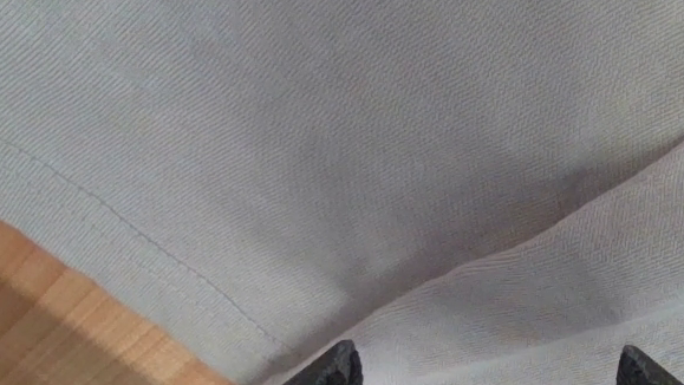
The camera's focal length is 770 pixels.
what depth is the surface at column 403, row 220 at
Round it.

The camera is 15 centimetres from the surface at column 403, row 220.

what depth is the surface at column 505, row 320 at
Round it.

The camera is 15 centimetres from the surface at column 505, row 320.

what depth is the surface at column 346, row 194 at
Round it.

The camera is 15 centimetres from the surface at column 346, row 194.

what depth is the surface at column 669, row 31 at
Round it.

The camera is 11 centimetres from the surface at column 669, row 31.

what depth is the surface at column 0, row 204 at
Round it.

The camera is 18 centimetres from the surface at column 0, row 204.

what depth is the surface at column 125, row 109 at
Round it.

The camera is 16 centimetres from the surface at column 125, row 109.

